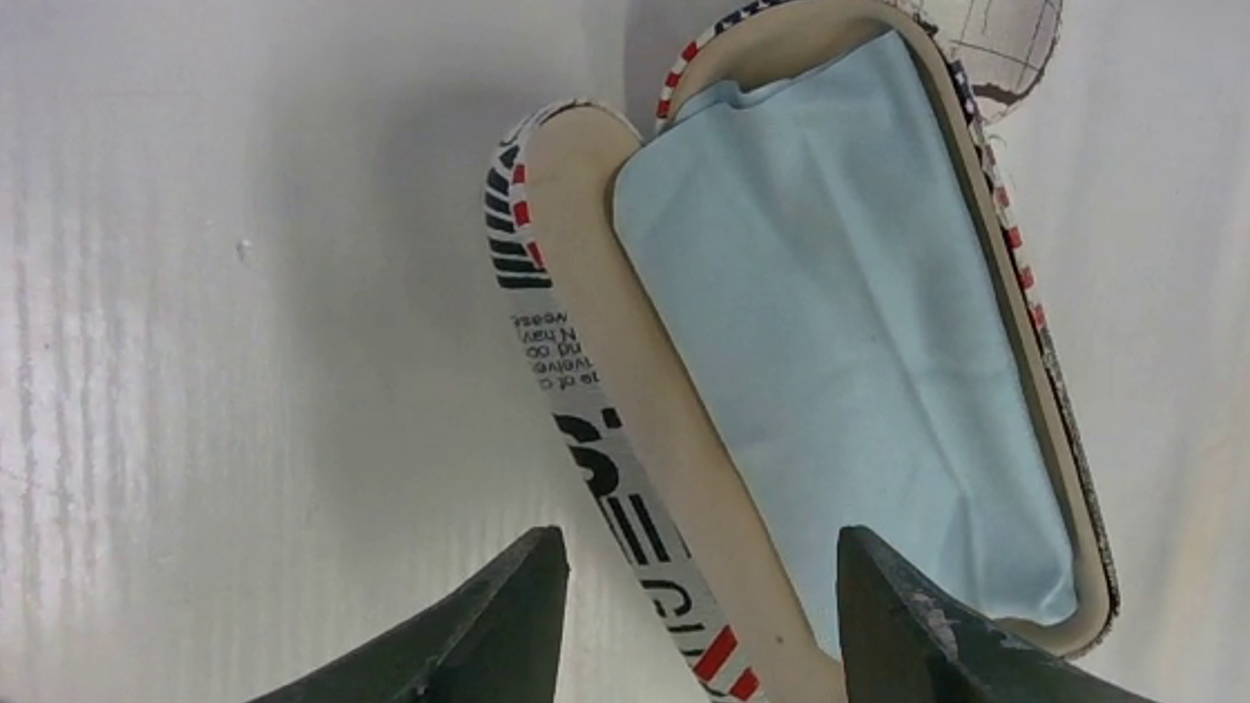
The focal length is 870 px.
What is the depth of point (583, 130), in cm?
15.0
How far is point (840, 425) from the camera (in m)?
0.201
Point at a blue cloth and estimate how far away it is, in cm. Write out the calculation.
Pixel: (797, 235)
Edges: (710, 413), (998, 317)
Span in pixels = √((998 − 710)² + (413 − 317)²) = 304 px
Real span ≈ 6.3 cm
Depth = focal length × real span / span in pixels = 870 × 6.3 / 304 = 18.0 cm
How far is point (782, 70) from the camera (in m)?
0.159
